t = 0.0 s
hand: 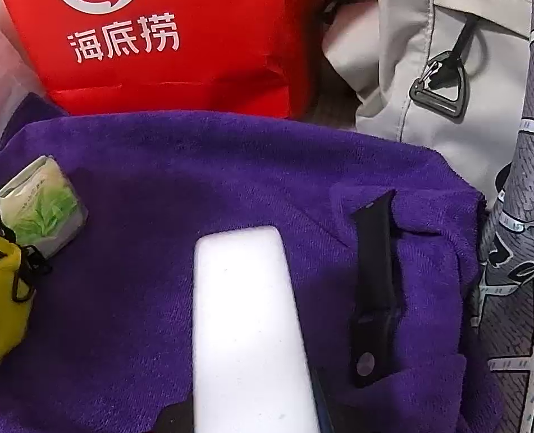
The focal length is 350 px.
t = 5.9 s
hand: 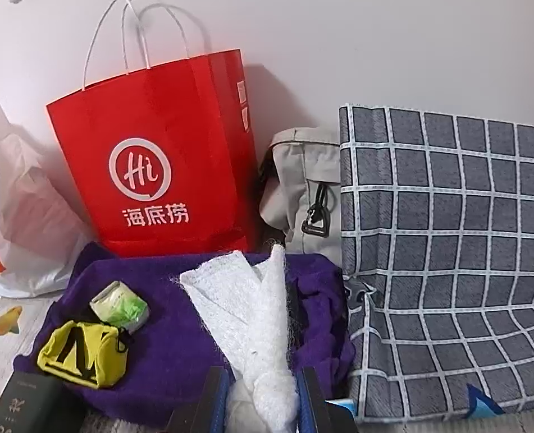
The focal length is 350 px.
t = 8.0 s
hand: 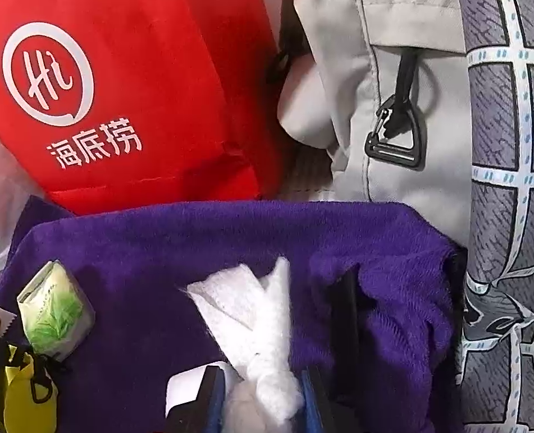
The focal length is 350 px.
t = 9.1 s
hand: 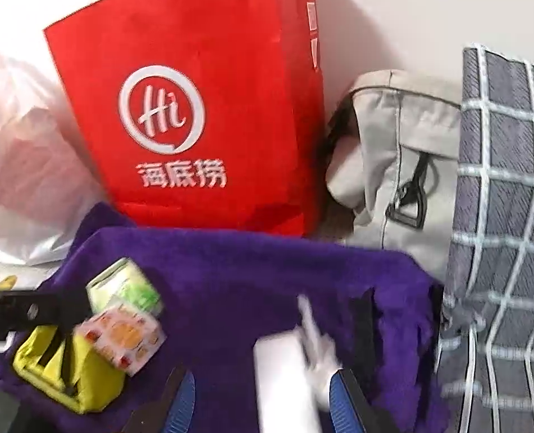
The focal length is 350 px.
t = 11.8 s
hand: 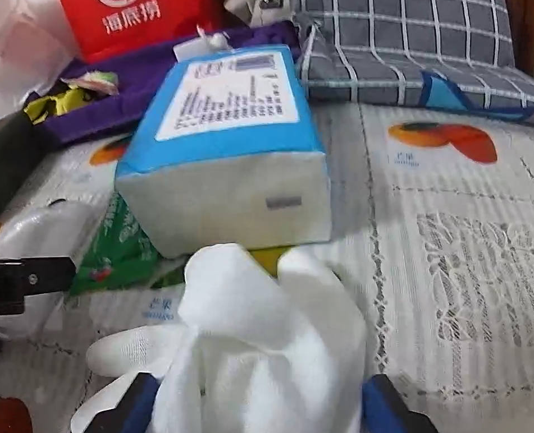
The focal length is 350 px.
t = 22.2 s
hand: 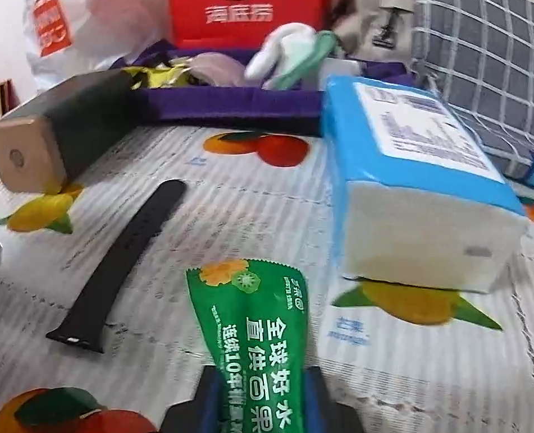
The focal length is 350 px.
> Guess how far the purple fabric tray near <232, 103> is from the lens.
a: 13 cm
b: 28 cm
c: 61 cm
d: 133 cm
b
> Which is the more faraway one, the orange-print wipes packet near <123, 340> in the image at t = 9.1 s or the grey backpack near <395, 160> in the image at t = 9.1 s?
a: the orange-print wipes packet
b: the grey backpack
b
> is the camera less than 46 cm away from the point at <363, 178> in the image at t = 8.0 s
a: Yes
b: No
a
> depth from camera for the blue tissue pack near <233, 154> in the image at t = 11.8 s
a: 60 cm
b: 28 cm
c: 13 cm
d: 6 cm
c
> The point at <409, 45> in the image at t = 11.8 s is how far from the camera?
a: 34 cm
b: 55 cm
a
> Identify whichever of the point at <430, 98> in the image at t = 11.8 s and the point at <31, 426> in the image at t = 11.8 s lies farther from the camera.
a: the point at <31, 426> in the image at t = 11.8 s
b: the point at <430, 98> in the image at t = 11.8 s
b
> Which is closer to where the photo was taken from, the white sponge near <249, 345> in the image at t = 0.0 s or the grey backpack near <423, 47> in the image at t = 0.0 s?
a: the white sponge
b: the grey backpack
a
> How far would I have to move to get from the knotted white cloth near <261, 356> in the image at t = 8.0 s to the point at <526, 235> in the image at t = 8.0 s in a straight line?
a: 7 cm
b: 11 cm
b
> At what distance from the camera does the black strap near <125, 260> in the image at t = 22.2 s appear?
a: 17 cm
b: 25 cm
a
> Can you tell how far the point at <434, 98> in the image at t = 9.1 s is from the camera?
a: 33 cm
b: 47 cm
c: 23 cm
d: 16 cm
c
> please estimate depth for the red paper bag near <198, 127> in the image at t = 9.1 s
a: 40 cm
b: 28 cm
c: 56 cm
b
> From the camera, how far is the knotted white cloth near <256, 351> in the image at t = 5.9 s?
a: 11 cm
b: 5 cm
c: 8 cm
a
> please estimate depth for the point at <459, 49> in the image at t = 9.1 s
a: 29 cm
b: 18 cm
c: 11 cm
a
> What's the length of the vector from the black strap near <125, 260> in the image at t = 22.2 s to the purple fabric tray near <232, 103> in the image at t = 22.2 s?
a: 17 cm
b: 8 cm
a
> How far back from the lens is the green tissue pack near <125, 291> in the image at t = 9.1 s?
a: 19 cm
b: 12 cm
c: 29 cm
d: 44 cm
c
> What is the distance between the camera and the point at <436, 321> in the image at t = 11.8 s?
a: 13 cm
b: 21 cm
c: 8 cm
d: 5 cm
a
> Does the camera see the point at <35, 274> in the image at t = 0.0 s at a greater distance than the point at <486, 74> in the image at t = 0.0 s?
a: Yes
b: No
a
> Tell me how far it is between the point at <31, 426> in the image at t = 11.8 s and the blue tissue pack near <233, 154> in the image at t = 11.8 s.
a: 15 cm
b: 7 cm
a
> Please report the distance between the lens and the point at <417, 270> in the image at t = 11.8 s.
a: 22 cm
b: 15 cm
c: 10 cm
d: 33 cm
b
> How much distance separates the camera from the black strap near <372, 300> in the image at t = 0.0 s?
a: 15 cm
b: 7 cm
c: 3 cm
a
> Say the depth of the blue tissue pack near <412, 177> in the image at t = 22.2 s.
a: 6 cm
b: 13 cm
b
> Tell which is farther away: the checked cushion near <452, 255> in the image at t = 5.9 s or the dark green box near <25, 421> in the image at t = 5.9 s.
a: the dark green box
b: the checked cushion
b
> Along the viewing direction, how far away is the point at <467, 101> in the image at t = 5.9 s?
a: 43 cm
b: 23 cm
a
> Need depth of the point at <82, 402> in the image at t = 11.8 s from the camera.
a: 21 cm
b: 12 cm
b
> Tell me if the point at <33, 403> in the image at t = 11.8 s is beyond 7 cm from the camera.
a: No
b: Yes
b
